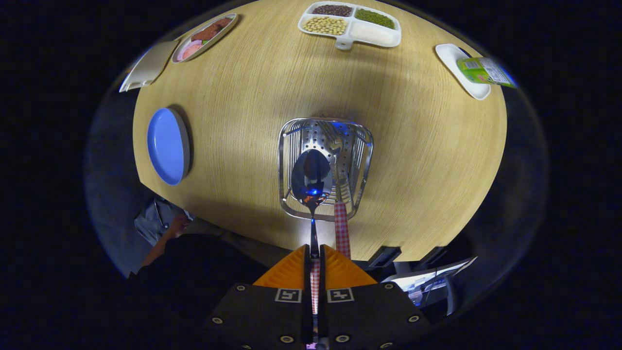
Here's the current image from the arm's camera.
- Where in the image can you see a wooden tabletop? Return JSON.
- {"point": [427, 160]}
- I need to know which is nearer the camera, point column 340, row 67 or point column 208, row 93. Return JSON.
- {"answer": "point column 340, row 67"}
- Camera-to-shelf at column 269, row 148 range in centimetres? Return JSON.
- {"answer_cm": null}
